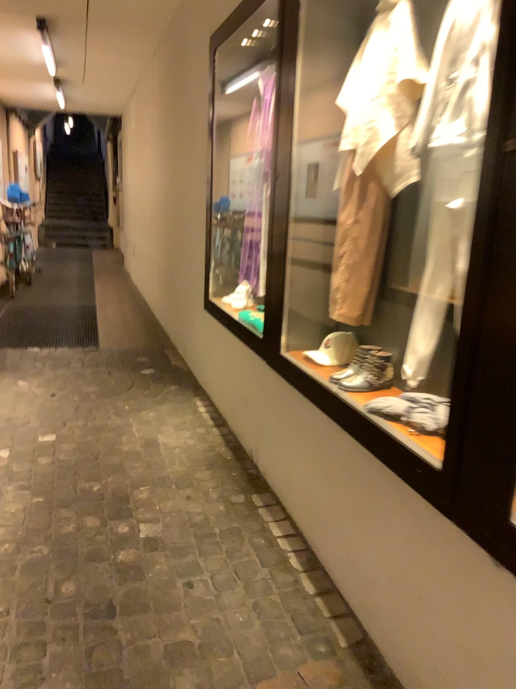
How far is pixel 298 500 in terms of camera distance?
2.23 meters

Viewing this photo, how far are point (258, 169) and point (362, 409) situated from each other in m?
1.87

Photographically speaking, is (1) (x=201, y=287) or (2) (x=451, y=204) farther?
(1) (x=201, y=287)

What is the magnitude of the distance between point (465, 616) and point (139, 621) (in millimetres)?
956

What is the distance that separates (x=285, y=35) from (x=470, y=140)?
1009 mm

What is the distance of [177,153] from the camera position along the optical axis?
4449 millimetres

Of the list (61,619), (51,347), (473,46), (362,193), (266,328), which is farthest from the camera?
(51,347)

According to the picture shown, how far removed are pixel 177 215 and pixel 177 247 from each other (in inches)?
9.9

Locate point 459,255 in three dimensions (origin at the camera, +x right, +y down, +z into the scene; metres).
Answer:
(0.58, -0.23, 1.64)

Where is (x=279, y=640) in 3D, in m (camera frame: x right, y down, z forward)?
(0.07, 0.89, 1.68)

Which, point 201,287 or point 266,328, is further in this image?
point 201,287

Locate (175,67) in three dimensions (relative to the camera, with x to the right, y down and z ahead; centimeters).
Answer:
(-65, -214, 457)

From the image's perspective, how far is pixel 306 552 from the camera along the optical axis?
6.95 feet

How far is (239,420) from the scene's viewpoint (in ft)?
9.91

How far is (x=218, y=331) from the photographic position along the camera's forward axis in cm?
341

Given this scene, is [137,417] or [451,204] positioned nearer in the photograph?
[451,204]

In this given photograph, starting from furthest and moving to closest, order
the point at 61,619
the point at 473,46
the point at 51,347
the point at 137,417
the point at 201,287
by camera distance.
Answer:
the point at 51,347, the point at 201,287, the point at 137,417, the point at 61,619, the point at 473,46

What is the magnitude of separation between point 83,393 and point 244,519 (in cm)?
168

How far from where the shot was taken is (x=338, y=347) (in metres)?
2.23

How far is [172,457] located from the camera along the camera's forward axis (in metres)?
2.81

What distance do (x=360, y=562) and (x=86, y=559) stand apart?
36.8 inches

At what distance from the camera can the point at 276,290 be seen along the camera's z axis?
2428mm

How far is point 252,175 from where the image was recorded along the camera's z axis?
3248 mm
